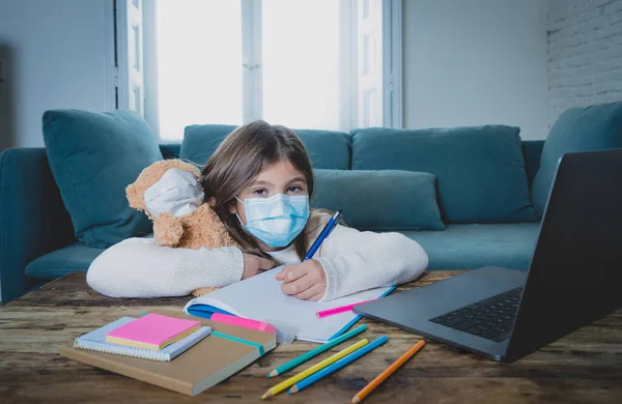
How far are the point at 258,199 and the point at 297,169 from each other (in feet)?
0.37

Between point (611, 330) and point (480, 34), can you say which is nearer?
point (611, 330)

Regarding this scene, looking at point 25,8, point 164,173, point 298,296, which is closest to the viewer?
point 298,296

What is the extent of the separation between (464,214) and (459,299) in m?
1.60

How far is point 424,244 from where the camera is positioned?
75.0 inches

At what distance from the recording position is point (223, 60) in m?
3.69

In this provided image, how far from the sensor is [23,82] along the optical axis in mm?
3473

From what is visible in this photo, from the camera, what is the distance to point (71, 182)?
1.87 m

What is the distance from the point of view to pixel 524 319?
51 cm

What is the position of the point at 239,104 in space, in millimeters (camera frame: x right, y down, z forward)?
(-496, -684, 3719)

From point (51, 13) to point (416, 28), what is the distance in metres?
2.43

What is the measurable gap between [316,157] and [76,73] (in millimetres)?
2009

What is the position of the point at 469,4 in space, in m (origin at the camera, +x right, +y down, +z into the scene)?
(1.11, -1.39, 3.74)

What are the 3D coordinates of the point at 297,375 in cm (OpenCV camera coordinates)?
(-1, 16, 50)

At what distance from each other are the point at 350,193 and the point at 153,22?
231cm

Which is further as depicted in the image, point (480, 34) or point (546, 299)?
point (480, 34)

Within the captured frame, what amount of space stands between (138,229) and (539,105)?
307 cm

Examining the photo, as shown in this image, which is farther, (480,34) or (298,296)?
(480,34)

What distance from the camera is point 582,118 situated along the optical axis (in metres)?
2.15

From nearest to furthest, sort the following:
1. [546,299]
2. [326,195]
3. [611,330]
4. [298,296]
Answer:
[546,299], [611,330], [298,296], [326,195]

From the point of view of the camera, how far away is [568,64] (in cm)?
366

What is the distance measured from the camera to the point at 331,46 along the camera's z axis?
150 inches

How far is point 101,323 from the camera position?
0.71 m
